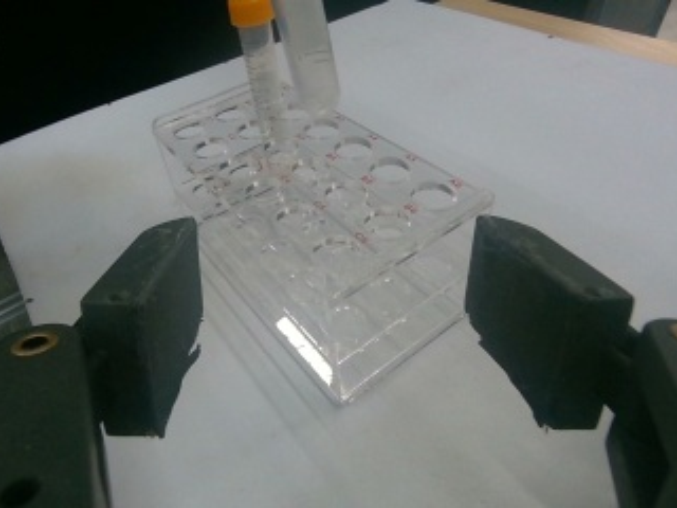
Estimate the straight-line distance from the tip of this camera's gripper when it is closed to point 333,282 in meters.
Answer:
0.04

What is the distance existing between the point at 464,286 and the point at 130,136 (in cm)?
29.2

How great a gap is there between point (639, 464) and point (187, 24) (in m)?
0.92

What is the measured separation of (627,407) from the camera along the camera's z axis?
2.76 inches

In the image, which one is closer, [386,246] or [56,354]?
[56,354]

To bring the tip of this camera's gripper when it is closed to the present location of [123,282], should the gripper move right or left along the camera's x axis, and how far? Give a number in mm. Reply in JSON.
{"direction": "left", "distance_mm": 35}

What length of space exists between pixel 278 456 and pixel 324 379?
0.125 feet

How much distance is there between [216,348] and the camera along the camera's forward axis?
0.720 ft

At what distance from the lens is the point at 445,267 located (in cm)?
24.9

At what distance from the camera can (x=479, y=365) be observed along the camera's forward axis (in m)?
0.21

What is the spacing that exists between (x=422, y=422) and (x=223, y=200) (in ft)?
0.41

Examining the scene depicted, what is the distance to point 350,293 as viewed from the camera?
0.488 ft

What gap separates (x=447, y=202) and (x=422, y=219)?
16mm

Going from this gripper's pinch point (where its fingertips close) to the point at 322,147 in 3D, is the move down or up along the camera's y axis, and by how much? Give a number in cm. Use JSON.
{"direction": "up", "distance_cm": 5.6}

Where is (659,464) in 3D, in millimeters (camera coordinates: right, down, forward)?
(41, 27, 63)

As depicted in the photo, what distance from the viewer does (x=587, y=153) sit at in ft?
1.04

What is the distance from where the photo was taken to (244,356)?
0.21 meters

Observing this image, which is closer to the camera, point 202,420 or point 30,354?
point 30,354

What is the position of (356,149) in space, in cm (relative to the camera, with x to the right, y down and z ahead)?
(0.8, -4.8, 21.1)

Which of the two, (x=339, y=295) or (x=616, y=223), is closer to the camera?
(x=339, y=295)

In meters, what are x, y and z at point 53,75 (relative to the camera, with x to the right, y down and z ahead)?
(-0.515, -0.324, 0.790)

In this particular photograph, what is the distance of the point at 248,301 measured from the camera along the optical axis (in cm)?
23.9

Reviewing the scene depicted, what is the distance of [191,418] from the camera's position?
19.4cm

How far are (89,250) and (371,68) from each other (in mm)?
294

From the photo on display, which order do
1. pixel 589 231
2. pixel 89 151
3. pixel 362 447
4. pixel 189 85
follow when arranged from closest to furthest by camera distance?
pixel 362 447 < pixel 589 231 < pixel 89 151 < pixel 189 85

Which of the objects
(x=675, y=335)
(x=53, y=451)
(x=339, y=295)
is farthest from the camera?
(x=339, y=295)

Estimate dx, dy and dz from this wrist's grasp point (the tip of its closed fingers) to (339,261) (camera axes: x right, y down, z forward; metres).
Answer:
(0.000, -0.004, 0.047)
